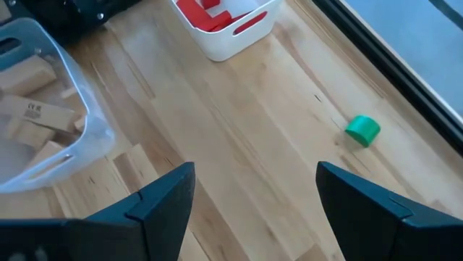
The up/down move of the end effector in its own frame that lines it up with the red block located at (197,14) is 9.6 cm up.
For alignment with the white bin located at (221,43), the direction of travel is left.
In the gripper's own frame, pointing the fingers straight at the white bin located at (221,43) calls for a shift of 3.3 cm to the left and 5.4 cm up.
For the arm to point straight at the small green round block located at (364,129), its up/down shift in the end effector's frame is 5.6 cm down.
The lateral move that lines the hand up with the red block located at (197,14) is 7.3 cm to the left.
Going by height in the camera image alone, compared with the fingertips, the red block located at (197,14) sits higher.
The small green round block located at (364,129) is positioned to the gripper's right.
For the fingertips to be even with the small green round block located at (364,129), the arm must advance 20.6 cm.
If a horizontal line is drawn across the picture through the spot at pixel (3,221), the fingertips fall above it.
